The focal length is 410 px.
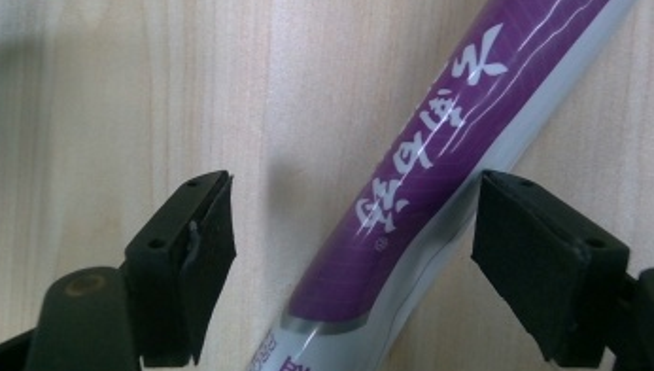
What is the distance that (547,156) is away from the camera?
122 millimetres

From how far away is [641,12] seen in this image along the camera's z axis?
0.375 feet

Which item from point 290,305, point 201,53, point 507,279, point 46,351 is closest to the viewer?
point 46,351

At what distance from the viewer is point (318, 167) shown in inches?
5.08

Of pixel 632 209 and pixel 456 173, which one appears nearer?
pixel 456 173

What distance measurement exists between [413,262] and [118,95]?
0.352 feet

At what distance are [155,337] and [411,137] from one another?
0.222 ft

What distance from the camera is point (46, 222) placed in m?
0.14

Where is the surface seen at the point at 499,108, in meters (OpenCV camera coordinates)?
(0.040, -0.018, 0.095)

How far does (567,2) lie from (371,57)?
52 millimetres

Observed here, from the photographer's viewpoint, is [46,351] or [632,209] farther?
[632,209]

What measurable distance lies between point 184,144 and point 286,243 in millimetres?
46

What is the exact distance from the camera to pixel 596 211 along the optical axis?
12.2 centimetres

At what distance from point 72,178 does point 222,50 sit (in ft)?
0.22

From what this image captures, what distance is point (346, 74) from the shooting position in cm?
12.5

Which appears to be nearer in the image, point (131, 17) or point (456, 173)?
point (456, 173)

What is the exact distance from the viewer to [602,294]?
0.07 m

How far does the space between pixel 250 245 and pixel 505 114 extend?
8.4 centimetres

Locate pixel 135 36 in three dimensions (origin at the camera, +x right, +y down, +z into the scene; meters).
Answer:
(-0.063, -0.048, 0.130)

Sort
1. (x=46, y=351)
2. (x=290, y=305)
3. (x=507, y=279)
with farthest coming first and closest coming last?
(x=290, y=305), (x=507, y=279), (x=46, y=351)

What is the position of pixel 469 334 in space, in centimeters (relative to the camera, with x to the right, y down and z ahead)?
(4.4, 4.6, 13.0)

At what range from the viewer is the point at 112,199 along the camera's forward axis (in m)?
0.14

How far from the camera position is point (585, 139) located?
4.72 inches
